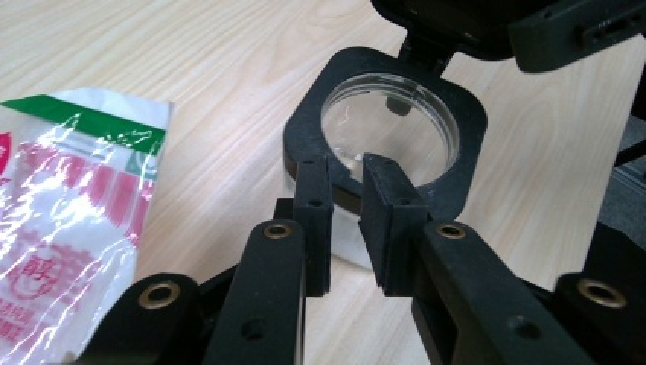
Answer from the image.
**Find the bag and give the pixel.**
(67,199)

